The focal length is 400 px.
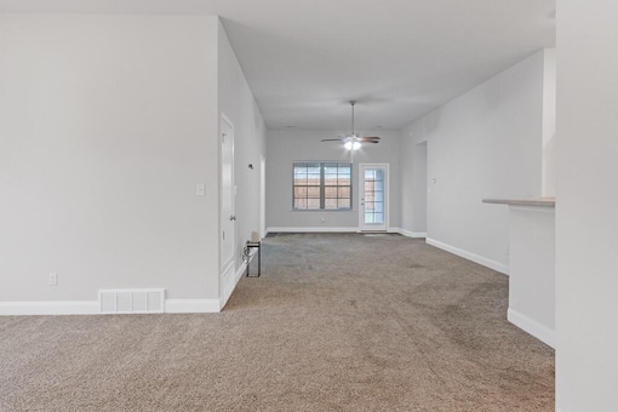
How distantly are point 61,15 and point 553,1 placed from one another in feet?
15.0

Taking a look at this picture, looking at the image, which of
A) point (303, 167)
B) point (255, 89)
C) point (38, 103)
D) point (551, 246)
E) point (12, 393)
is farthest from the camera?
point (303, 167)

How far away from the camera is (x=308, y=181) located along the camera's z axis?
11.5 metres

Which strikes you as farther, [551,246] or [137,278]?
[137,278]

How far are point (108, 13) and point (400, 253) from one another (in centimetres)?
596

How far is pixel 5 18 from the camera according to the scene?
377 cm

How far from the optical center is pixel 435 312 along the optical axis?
399 centimetres

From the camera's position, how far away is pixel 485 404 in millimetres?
2289

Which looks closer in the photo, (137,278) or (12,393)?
(12,393)

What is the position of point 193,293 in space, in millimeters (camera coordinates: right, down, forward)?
(-1125, 849, 3929)

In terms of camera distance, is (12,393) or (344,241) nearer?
(12,393)

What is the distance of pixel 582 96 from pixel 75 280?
419cm

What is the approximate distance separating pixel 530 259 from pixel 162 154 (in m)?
3.43

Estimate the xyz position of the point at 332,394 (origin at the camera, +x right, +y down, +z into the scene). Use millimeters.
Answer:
(137, 1102, 2394)

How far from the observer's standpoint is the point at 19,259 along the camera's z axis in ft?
12.6

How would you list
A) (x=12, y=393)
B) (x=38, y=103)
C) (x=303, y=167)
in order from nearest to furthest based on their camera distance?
1. (x=12, y=393)
2. (x=38, y=103)
3. (x=303, y=167)

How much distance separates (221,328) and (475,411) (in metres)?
2.10

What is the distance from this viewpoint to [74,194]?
12.6 feet

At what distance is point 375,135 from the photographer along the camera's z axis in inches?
447

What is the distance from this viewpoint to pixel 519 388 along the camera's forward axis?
97.4 inches

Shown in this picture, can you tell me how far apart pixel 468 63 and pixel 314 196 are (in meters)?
6.67

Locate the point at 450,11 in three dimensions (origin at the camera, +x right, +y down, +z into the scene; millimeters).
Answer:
(1337, -1847, 3746)

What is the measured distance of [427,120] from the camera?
9000 millimetres
